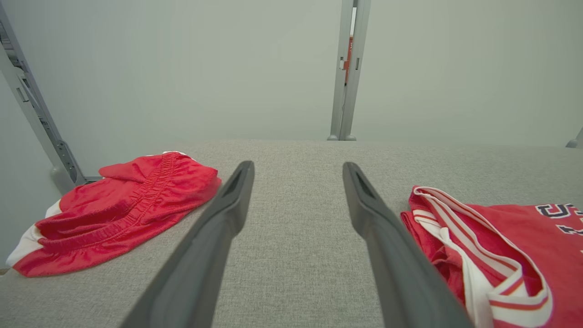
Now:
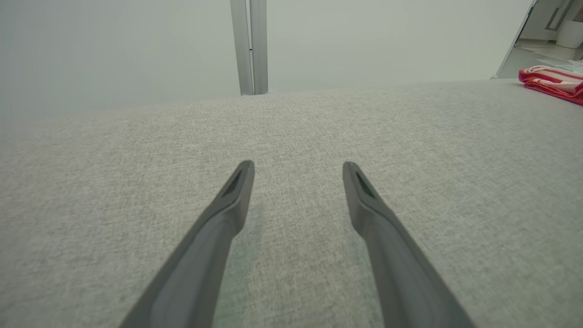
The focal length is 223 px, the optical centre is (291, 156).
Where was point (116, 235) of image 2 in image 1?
[311, 190]
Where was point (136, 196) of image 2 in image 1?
[313, 179]
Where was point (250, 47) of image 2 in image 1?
[342, 106]
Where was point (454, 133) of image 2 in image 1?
[465, 178]
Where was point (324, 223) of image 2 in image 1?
[385, 200]
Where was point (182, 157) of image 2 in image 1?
[325, 169]
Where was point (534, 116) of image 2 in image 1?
[535, 177]
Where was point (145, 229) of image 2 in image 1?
[320, 190]
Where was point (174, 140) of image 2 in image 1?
[319, 161]
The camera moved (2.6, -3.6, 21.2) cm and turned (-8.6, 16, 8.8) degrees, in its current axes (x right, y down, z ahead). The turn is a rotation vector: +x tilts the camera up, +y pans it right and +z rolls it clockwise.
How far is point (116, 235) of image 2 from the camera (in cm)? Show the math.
In image 1: (311, 190)
Lens distortion: small
With the camera's turn undone = (311, 190) rotated by (8.6, -16, -8.8) degrees = (251, 158)
Shift in x = 251 - 116 = 135 px
Pixels from centre = 251 - 291 = -40 px
Depth = (focal length × move right - pixels from centre × move ahead) / shift = (223 × 2.6 - (-40) × 21.2) / 135 = (579.8 - (-848)) / 135 = 1427.8 / 135 = 10.6 cm
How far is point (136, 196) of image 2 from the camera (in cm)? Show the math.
In image 1: (313, 179)
Lens distortion: small
With the camera's turn undone = (313, 179) rotated by (8.6, -16, -8.8) degrees = (251, 147)
Shift in x = 251 - 136 = 115 px
Pixels from centre = 251 - 291 = -40 px
Depth = (focal length × move right - pixels from centre × move ahead) / shift = (223 × 2.6 - (-40) × 21.2) / 115 = (579.8 - (-848)) / 115 = 1427.8 / 115 = 12.4 cm
